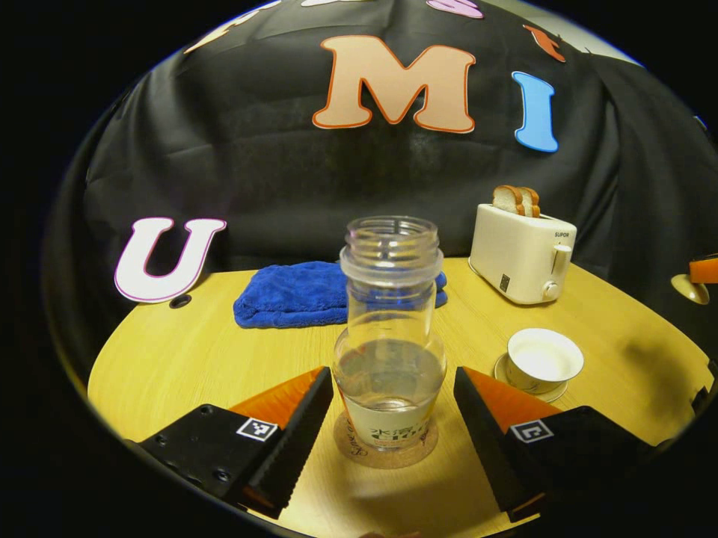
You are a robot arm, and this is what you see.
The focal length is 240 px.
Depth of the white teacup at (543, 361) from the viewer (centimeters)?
17.7 centimeters.
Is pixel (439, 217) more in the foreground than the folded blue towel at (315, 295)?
No.
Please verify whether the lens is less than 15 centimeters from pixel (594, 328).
No.
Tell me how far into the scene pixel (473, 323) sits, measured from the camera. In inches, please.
12.7 inches.
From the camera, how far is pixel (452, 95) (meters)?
0.359 meters.
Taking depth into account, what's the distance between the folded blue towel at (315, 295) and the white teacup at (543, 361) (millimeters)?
327 millimeters.
